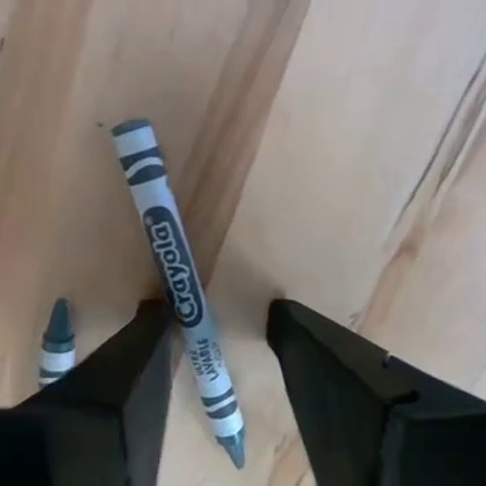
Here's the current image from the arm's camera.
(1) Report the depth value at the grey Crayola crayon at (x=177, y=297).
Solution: 92 millimetres
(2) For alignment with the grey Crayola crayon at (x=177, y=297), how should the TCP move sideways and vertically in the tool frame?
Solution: Left 14 millimetres and up 13 millimetres
